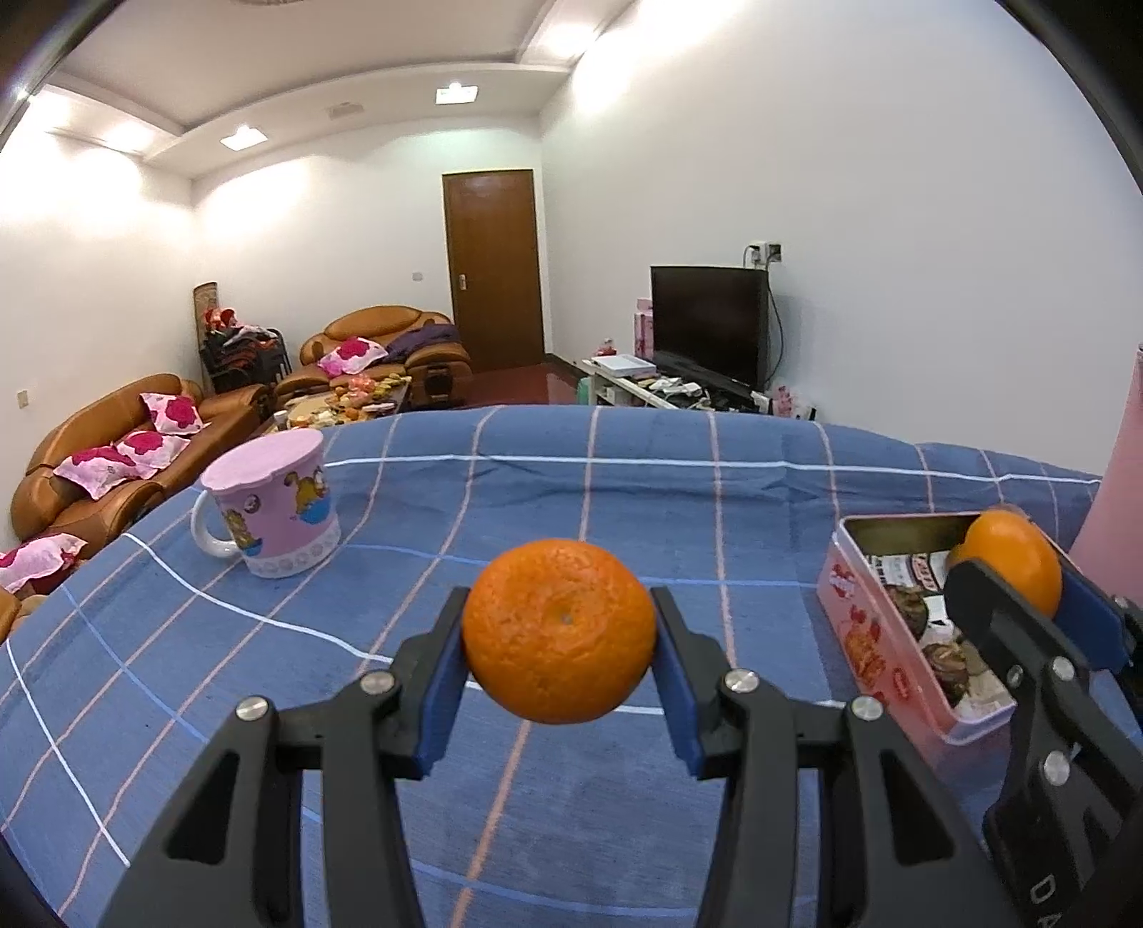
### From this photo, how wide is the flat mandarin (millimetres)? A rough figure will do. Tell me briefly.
Around 45 mm, I'd say.

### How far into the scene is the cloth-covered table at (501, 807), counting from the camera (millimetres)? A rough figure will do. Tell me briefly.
I'd estimate 134 mm.

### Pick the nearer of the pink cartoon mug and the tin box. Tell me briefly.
The tin box is closest.

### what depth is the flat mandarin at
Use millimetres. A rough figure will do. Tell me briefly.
Somewhere near 89 mm.

